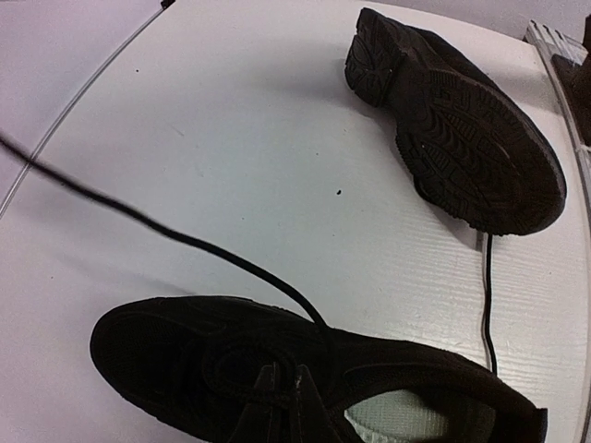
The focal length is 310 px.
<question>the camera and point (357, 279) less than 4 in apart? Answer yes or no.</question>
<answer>no</answer>
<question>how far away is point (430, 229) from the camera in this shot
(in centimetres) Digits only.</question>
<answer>25.0</answer>
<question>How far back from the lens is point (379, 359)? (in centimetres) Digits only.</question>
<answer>13.1</answer>
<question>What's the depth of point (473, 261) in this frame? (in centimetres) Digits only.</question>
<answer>23.2</answer>
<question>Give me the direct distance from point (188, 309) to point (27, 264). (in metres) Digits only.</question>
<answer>0.251</answer>
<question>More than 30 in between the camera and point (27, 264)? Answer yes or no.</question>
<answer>no</answer>
